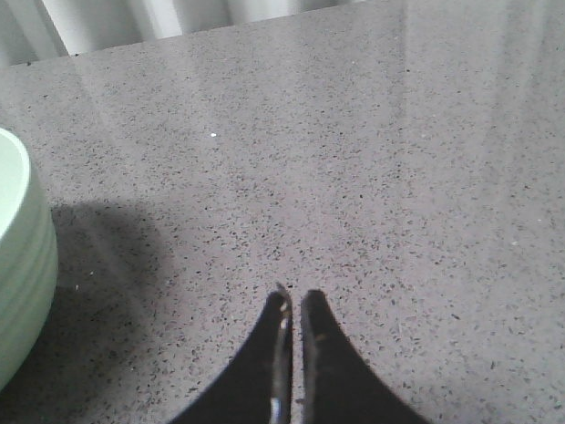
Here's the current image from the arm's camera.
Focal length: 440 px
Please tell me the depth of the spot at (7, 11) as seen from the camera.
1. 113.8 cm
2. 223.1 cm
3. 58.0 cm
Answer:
3. 58.0 cm
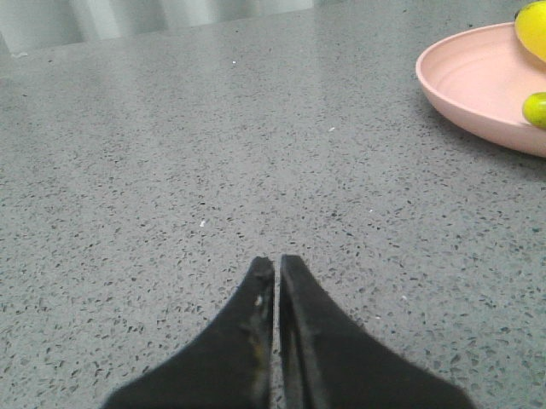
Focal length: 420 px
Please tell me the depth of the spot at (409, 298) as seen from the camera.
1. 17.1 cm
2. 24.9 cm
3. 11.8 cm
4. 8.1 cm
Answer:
1. 17.1 cm
